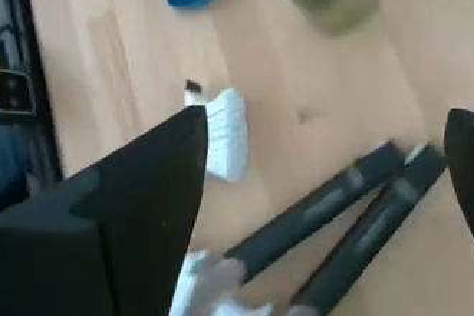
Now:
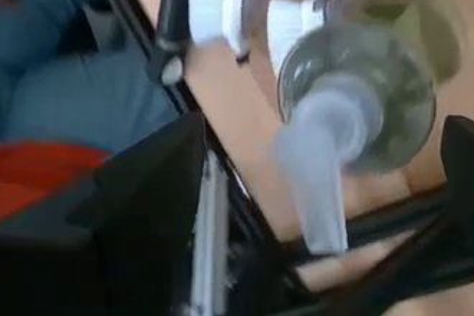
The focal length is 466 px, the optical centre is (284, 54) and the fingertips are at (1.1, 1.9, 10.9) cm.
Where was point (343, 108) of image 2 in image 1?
out of view
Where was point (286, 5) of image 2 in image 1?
[234, 313]
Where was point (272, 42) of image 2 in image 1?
out of view
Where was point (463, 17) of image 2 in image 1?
out of view
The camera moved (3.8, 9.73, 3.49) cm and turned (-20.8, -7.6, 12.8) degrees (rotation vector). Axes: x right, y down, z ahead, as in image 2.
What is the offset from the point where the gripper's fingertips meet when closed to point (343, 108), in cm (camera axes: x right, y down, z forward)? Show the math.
Same point in image 1: out of view, so can't triangulate
Depth by eye ≈ 14.2 cm
Right of the camera = (x - centre x) · depth / focal length = (343 - 284) · 14.2 / 466 = 1.8 cm
Down from the camera = (y - centre y) · depth / focal length = (108 - 54) · 14.2 / 466 = 1.6 cm
Offset = (right, down, depth) - fingertips = (1.8, 1.6, 14.2) - (1.1, 1.9, 10.9) = (0.7, -0.3, 3.3) cm
Between the fingers? no
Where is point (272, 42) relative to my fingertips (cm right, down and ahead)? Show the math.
Same point in image 1: out of view, so can't triangulate
Depth by eye ≈ 36.0 cm
Right of the camera = (x - centre x) · depth / focal length = (272 - 284) · 36.0 / 466 = -0.9 cm
Down from the camera = (y - centre y) · depth / focal length = (42 - 54) · 36.0 / 466 = -0.9 cm
Offset = (right, down, depth) - fingertips = (-0.9, -0.9, 36.0) - (1.1, 1.9, 10.9) = (-2.0, -2.8, 25.1) cm
Between the fingers? no
